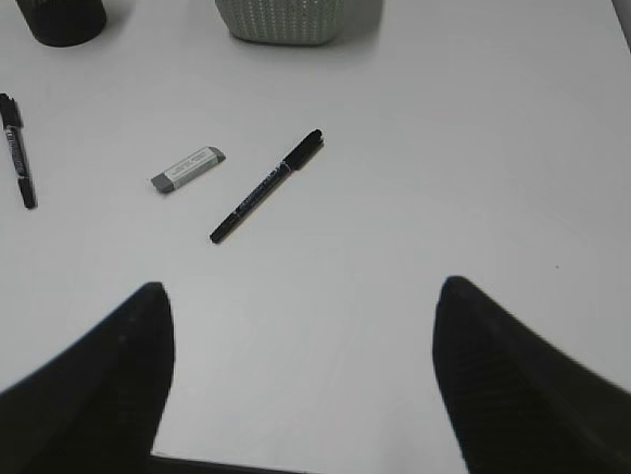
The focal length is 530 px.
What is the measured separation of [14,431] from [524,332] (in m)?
0.079

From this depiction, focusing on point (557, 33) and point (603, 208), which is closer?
point (603, 208)

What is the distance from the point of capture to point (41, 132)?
18.62 inches

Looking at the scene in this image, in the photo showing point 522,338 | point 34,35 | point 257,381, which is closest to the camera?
point 522,338

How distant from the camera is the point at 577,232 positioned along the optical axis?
1.374 ft

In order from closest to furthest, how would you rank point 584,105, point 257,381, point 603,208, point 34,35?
point 257,381 < point 603,208 < point 584,105 < point 34,35

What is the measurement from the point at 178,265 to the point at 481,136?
28.2cm

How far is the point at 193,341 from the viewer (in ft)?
1.216

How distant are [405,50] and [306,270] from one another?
0.269 m

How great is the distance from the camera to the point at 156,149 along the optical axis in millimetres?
463

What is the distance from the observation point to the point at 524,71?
0.516 meters

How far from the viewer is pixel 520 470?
82 mm

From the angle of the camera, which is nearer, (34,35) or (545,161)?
(545,161)

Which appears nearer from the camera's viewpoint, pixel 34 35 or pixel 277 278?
pixel 277 278

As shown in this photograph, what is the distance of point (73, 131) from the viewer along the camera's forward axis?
47.4 cm

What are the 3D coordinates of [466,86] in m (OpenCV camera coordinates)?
(0.144, -0.144, 0.505)

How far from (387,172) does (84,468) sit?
1.291 feet

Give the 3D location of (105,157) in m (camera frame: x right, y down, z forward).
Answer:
(-0.181, -0.069, 0.458)

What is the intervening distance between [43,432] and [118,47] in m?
0.540

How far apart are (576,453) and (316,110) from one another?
1.465ft

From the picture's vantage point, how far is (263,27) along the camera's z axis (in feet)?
1.679

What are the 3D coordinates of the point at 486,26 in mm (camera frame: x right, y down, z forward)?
(178, -220, 553)

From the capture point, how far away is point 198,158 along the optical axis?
0.445 metres
